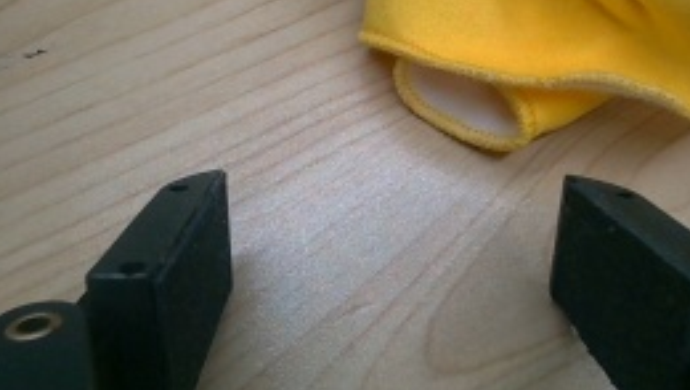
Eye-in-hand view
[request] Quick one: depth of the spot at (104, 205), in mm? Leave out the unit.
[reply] 114
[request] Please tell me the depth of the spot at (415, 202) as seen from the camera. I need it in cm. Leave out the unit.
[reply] 11.6
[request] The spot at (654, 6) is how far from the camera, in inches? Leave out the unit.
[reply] 4.2
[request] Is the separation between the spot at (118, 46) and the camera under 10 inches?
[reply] Yes
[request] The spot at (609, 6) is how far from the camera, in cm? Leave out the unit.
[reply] 11.5
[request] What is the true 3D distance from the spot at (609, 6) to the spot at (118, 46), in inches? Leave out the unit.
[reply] 4.3
